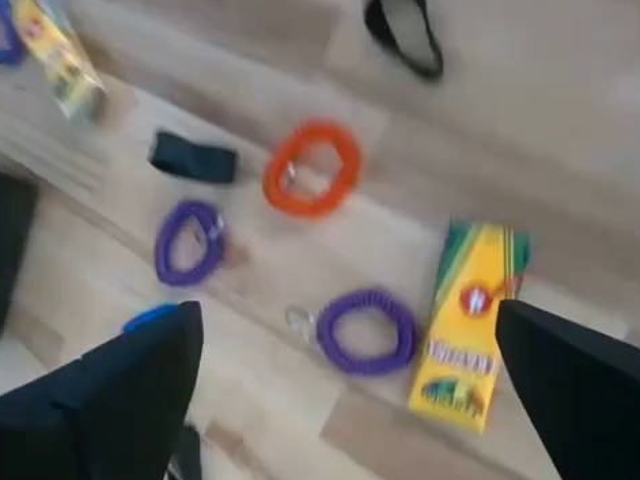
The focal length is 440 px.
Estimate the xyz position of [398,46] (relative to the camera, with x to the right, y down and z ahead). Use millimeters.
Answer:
(41, -100, 227)

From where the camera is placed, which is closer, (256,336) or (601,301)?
(601,301)

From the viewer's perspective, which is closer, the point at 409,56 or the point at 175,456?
the point at 409,56

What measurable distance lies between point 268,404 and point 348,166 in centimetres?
14.6

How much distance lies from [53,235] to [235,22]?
199 millimetres

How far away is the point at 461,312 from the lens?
0.207 m

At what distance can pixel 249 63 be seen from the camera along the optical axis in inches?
10.23

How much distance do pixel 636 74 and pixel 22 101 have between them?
0.388 meters

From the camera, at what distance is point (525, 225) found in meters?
0.211

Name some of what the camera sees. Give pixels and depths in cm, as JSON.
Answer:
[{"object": "yellow packet", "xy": [469, 335], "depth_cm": 20.6}]

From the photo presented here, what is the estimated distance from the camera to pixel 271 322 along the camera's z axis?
258 mm

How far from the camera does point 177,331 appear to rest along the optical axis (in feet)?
0.290

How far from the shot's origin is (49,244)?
318 millimetres

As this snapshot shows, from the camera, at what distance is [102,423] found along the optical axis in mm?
63

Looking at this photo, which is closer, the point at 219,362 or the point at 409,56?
the point at 409,56

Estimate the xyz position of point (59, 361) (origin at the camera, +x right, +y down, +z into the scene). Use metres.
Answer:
(-0.191, 0.088, 0.317)

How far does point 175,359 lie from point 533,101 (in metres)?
0.199

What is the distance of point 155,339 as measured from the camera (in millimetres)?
81
